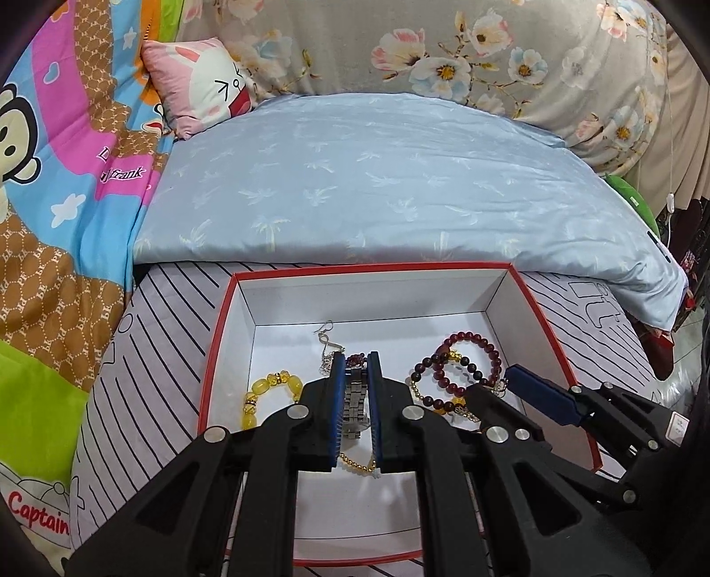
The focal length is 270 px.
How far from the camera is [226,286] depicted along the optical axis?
260 millimetres

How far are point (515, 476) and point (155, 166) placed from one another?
585mm

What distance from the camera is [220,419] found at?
135mm

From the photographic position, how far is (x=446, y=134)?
563 millimetres

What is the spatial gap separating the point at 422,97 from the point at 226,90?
0.65m

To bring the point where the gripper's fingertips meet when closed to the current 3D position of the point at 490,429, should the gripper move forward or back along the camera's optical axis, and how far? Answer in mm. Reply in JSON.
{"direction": "back", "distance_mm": 65}

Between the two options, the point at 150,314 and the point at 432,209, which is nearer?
the point at 150,314

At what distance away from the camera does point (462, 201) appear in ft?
1.09

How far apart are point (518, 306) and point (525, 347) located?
35 mm

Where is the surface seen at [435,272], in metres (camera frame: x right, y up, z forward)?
(0.063, 0.012, 0.207)

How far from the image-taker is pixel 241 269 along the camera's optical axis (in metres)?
0.27

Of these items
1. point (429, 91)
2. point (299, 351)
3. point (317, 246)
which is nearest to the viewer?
point (299, 351)

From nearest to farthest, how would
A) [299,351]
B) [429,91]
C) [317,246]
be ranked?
[299,351] < [317,246] < [429,91]

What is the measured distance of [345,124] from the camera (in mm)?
562

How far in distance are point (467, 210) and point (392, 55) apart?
29.75 inches

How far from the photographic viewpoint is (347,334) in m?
0.23

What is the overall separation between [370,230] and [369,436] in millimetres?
193

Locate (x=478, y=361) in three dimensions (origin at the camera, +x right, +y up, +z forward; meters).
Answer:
(0.106, -0.063, 0.213)

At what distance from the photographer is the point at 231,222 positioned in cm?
27.7

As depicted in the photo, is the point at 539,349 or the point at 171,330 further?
the point at 171,330

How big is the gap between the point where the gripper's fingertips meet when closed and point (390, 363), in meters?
0.09

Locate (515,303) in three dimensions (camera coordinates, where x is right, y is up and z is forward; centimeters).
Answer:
(13.6, -1.3, 20.3)

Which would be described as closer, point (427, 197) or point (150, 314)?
point (150, 314)

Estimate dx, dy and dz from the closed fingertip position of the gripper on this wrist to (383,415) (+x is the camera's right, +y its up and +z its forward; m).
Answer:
(0.009, -0.005, -0.052)

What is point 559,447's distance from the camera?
129 millimetres

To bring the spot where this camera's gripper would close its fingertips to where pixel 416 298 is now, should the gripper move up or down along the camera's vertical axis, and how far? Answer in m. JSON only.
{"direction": "up", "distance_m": 0.026}

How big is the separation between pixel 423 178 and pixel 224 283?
0.30 m
